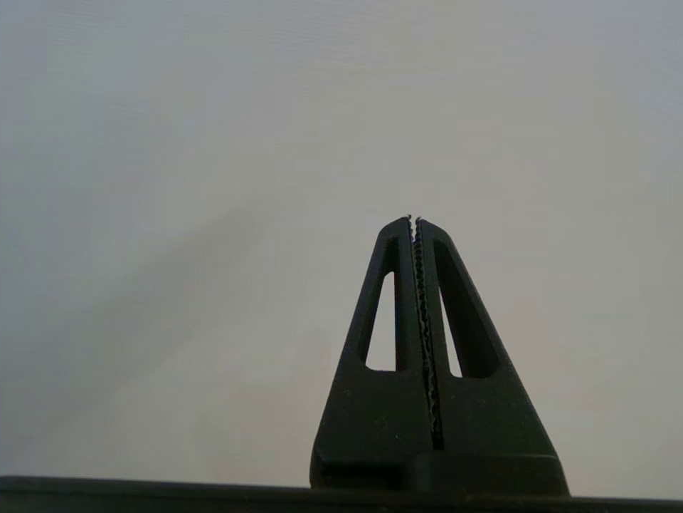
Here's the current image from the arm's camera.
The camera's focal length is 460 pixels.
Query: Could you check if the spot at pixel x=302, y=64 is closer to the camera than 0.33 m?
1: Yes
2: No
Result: 1
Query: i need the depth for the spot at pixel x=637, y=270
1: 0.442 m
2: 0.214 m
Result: 2
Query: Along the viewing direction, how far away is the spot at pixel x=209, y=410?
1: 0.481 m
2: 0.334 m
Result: 2
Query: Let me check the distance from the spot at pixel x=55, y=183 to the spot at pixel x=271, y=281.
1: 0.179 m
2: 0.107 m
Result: 2
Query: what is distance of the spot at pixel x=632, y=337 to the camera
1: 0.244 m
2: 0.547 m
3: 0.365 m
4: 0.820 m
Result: 1
